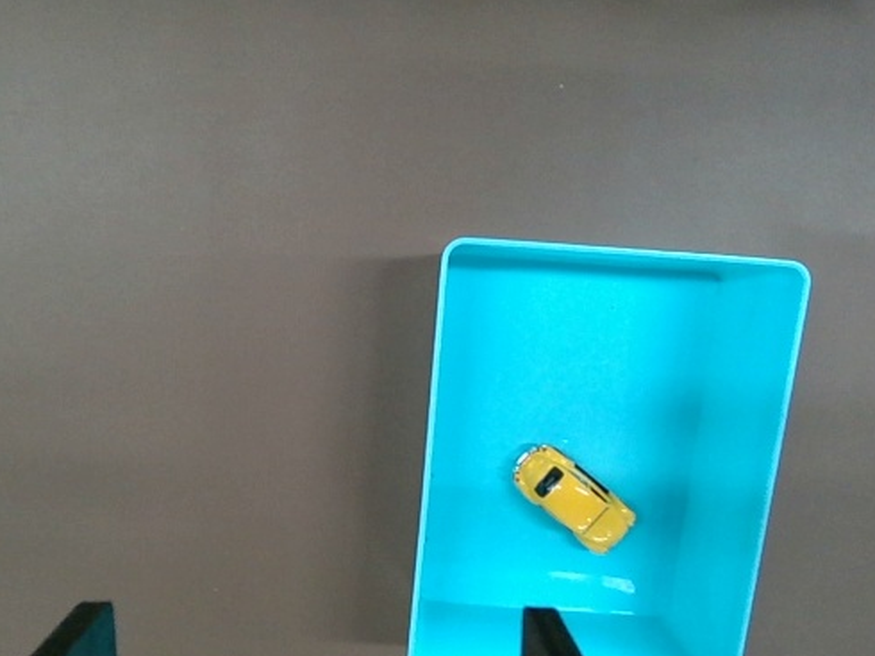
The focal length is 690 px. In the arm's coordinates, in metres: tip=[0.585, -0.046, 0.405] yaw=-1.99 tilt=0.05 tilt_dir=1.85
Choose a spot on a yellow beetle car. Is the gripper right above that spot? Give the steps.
Yellow beetle car: pixel (550, 479)
Where the gripper would land: (372, 369)
Gap right in the picture ~ 0.140 m
Gap up in the picture ~ -0.084 m
Picture right, in the arm's axes = (cos(yaw), sin(yaw)) = (cos(-1.99), sin(-1.99)) = (-0.407, -0.913)
Picture up, in the arm's axes = (-sin(yaw), cos(yaw)) = (0.913, -0.407)
Move = gap right * picture right + gap up * picture up = 0.140 * (-0.407, -0.913) + (-0.084) * (0.913, -0.407) = (-0.134, -0.094) m
Target = tip + move = (0.585, -0.046) + (-0.134, -0.094) = (0.451, -0.140) m
Length of the move = sqrt((-0.134)**2 + (-0.094)**2) = 0.164 m
Lined up (within 0.02 m)? 0.164 >= 0.02, so no
